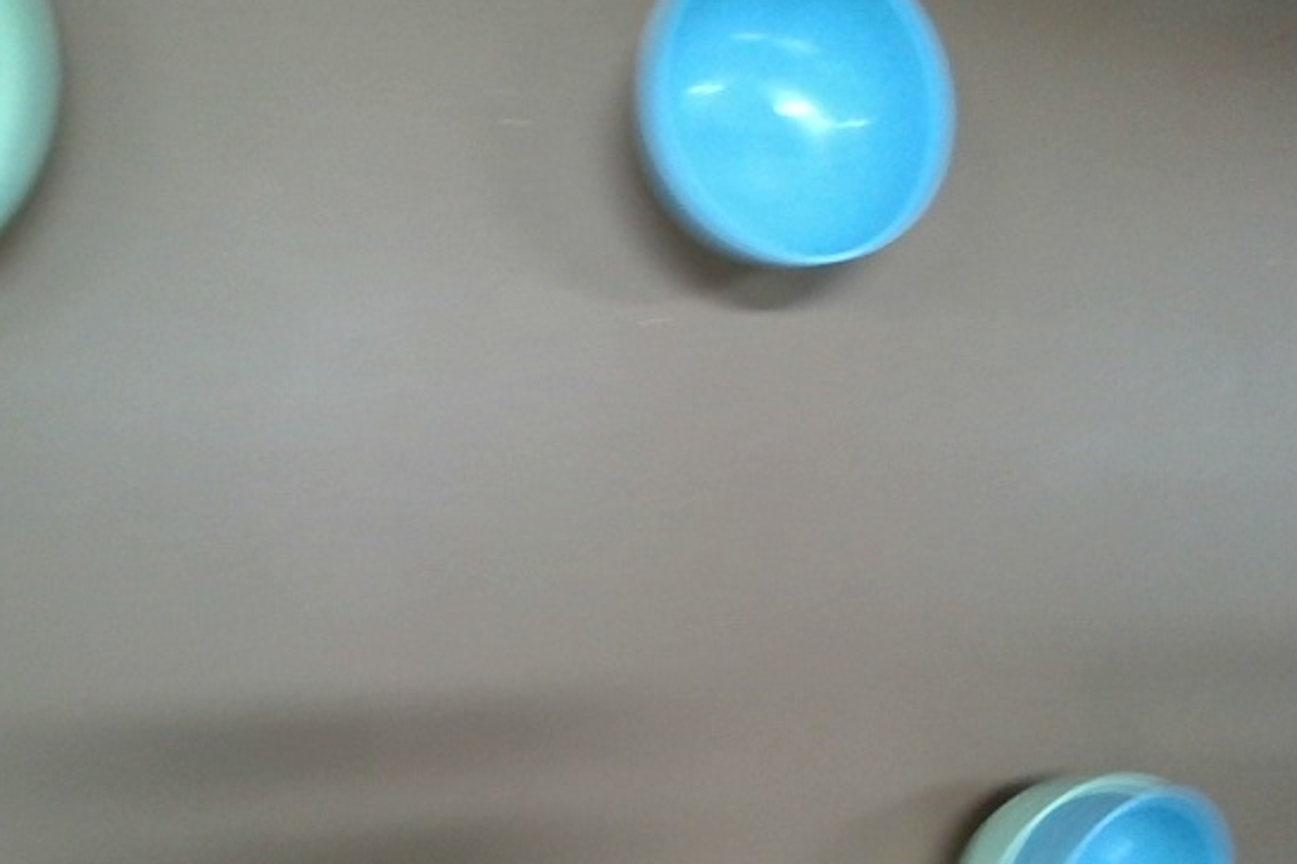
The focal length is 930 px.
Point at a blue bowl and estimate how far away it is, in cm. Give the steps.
Pixel: (793, 103)
Edges: (638, 126), (953, 126)
Apparent size = 953 − 638 = 315 px
True size ≈ 14.0 cm
Depth = focal length × true size / apparent size = 930 × 14.0 / 315 = 41.3 cm
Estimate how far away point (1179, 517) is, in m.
0.496
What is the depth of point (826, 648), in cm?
44.8
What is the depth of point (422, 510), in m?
0.396
